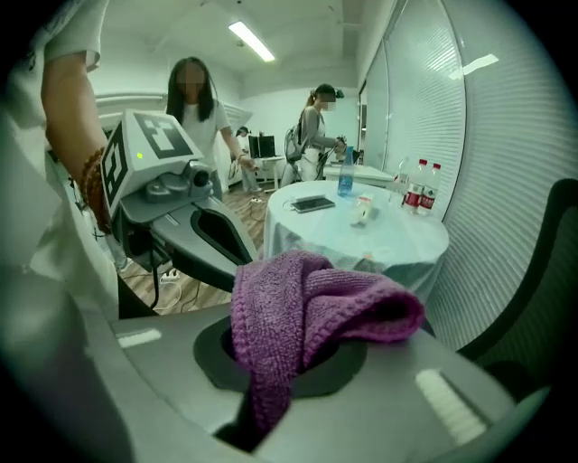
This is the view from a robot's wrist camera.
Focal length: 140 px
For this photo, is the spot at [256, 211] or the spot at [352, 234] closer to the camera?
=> The spot at [352, 234].
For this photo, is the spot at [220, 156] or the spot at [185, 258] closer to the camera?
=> The spot at [185, 258].
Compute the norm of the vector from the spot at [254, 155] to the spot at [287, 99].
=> 188 cm.
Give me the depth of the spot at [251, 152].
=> 267 cm.
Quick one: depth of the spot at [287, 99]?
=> 277 cm.
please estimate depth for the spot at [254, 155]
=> 274 cm.
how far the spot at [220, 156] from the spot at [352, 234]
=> 403 cm.
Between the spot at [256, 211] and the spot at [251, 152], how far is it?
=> 136 cm.
